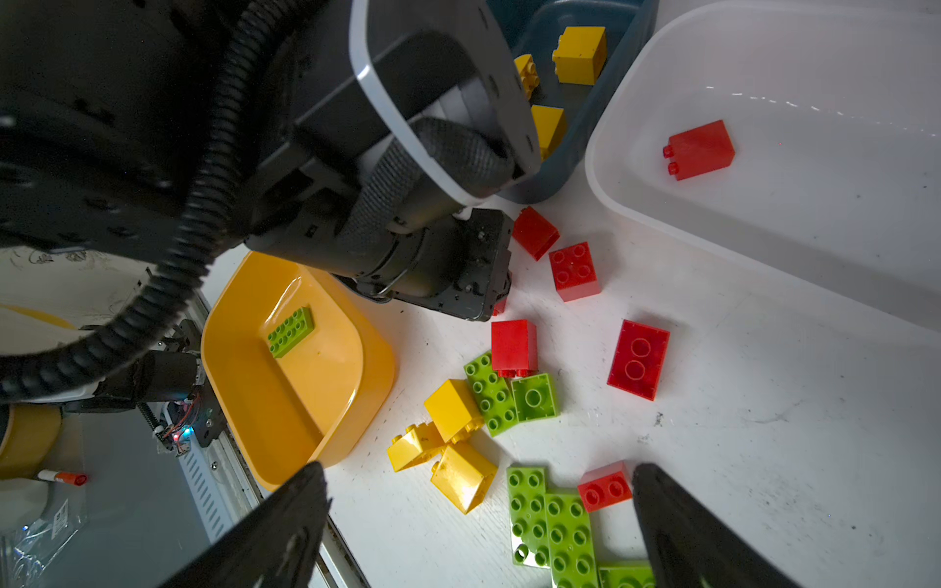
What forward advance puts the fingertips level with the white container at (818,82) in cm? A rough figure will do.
Approx. 22 cm
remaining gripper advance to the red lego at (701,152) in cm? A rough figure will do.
Approx. 22 cm
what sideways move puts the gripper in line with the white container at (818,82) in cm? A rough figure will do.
26 cm to the right
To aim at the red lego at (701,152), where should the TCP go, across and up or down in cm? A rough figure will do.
18 cm to the right; 6 cm up
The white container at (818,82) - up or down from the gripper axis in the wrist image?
Up
